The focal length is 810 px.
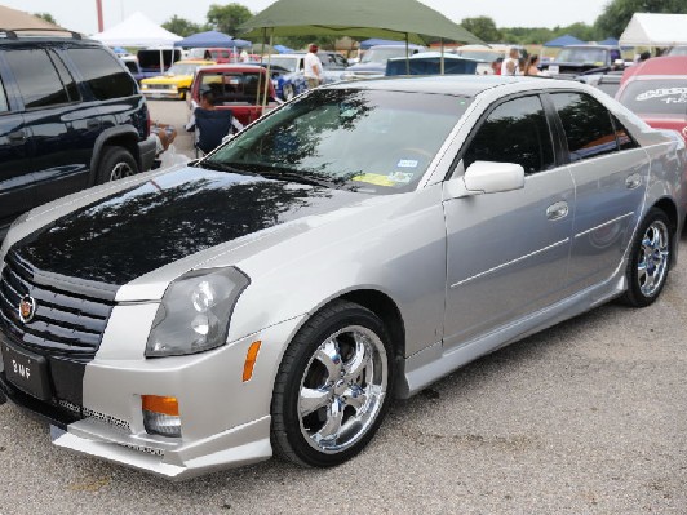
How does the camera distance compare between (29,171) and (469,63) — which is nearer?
(29,171)

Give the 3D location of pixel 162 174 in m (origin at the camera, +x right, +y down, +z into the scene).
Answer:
(-0.98, -0.45, 4.39)

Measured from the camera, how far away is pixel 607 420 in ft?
12.7

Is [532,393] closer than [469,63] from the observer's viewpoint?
Yes

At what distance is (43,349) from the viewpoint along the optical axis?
9.97 feet

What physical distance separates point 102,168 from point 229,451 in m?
4.67

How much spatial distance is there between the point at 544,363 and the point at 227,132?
5956mm

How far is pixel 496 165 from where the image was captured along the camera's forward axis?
378 cm

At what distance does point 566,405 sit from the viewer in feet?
13.2

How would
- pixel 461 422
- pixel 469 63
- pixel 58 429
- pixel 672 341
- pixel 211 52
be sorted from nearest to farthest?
pixel 58 429 → pixel 461 422 → pixel 672 341 → pixel 469 63 → pixel 211 52

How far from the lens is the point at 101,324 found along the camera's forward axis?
293 cm

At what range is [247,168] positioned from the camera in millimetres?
4261

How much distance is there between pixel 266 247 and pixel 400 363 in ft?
2.94

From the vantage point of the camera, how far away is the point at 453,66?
20.2 meters

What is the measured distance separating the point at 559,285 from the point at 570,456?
50.2 inches

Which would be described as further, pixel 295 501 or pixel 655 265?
pixel 655 265

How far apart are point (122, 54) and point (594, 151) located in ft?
120

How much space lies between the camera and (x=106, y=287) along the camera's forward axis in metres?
2.97

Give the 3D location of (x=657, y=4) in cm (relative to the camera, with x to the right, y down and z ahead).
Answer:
(2593, -2088, 6744)

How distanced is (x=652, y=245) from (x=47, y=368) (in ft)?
13.4

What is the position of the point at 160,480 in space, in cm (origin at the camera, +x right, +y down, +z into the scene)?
(-73, 90, 327)

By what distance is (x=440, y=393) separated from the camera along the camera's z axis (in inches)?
163

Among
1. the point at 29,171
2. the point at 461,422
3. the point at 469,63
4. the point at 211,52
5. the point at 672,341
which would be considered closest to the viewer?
the point at 461,422
